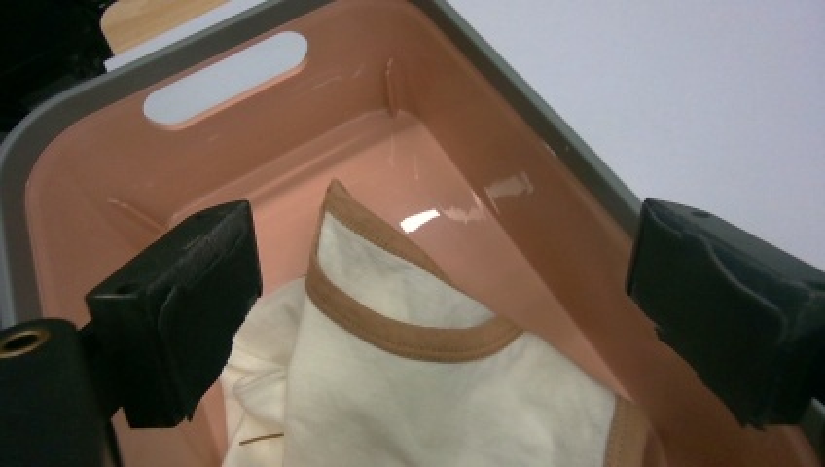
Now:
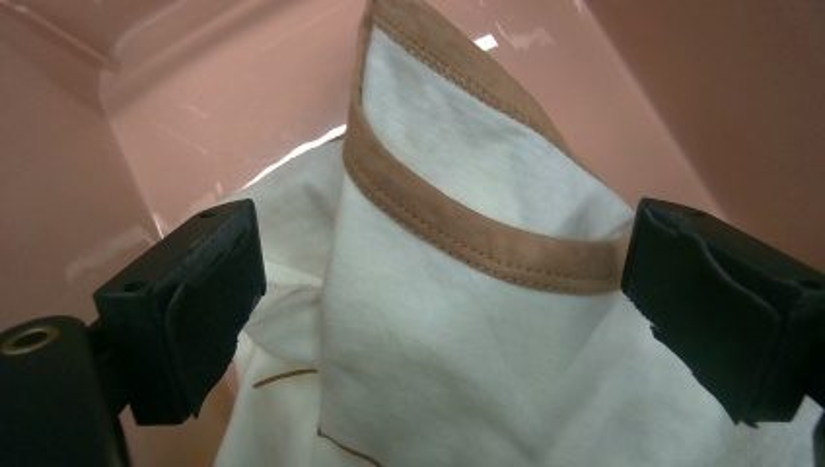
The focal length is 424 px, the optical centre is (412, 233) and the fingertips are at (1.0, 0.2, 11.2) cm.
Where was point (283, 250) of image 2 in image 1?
[268, 349]
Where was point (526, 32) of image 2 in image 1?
[446, 209]
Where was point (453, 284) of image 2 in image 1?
[367, 359]
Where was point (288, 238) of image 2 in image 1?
[272, 341]
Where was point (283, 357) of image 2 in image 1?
[260, 417]
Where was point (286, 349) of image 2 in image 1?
[263, 410]
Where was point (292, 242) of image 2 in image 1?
[274, 343]
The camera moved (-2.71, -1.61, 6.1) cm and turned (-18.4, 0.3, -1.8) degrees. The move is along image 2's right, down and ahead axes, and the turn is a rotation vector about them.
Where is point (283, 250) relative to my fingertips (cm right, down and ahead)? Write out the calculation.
Match in image 1: (268, 349)
Lens distortion: small
Corrected for the turn = (268, 349) rotated by (18.4, -0.3, 1.8) degrees = (269, 206)
Disparity in y = 206 - 250 = -44 px
Pixels from centre = 206 - 233 = -27 px
Depth = (focal length * move down - pixels from centre * move ahead) / disparity = (424 * (-1.61) - (-27) * 6.1) / (-44) = (-682.64 - (-164.7)) / (-44) = -517.94 / (-44) = 11.8 cm
Right of the camera = (x - centre x) * depth / focal length = (283 - 412) * 11.8 / 424 = -3.6 cm
Down from the camera = (y - centre y) * depth / focal length = (250 - 233) * 11.8 / 424 = 0.5 cm
Offset = (right, down, depth) - fingertips = (-3.6, 0.5, 11.8) - (1.0, 0.2, 11.2) = (-4.6, 0.3, 0.6) cm
Between the fingers? maybe
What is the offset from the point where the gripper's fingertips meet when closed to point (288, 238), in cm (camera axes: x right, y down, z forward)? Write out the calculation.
Match in image 1: (272, 341)
Lens distortion: small
Corrected for the turn = (272, 341) rotated by (18.4, -0.3, 1.8) degrees = (272, 198)
Disparity in y = 198 - 238 = -40 px
Pixels from centre = 198 - 233 = -35 px
Depth = (focal length * move down - pixels from centre * move ahead) / disparity = (424 * (-1.61) - (-35) * 6.1) / (-40) = (-682.64 - (-213.5)) / (-40) = -469.14 / (-40) = 11.7 cm
Right of the camera = (x - centre x) * depth / focal length = (288 - 412) * 11.7 / 424 = -3.4 cm
Down from the camera = (y - centre y) * depth / focal length = (238 - 233) * 11.7 / 424 = 0.1 cm
Offset = (right, down, depth) - fingertips = (-3.4, 0.1, 11.7) - (1.0, 0.2, 11.2) = (-4.4, -0.1, 0.5) cm
Between the fingers? maybe
